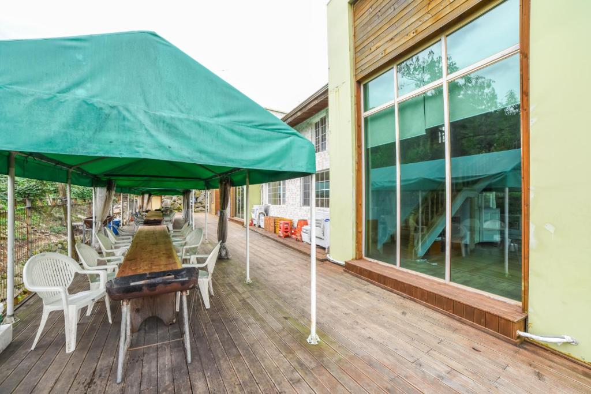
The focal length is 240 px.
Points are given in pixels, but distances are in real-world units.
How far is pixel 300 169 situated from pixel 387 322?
217cm

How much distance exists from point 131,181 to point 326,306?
6.35 m

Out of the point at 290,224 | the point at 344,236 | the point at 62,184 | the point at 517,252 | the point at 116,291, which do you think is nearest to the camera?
the point at 116,291

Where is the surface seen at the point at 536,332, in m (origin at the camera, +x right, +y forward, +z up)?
(2.43, 2.45, -1.37)

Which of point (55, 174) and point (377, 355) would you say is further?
point (55, 174)

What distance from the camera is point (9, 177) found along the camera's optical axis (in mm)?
2543

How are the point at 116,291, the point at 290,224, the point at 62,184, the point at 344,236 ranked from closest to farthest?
the point at 116,291
the point at 344,236
the point at 290,224
the point at 62,184

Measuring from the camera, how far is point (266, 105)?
16.7 m

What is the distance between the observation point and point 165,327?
2803mm

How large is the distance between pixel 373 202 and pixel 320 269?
1749mm

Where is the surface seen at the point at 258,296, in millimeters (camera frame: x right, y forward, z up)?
(-551, 3654, -1502)

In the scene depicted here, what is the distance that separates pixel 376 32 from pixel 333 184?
2977 mm

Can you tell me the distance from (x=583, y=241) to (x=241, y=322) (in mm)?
3487

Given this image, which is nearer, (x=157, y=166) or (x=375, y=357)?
(x=375, y=357)

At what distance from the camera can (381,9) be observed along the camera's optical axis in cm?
430

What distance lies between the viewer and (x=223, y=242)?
19.4ft

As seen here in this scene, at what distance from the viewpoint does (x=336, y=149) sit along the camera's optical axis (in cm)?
528

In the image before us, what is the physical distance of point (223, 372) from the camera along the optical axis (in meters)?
2.06

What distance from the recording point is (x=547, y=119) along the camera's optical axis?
239 cm

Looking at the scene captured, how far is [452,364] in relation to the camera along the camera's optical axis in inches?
86.0

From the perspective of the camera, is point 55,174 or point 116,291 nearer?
point 116,291

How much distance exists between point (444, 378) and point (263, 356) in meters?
1.56

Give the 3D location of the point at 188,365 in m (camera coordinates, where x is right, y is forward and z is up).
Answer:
(-0.94, 2.14, -1.49)
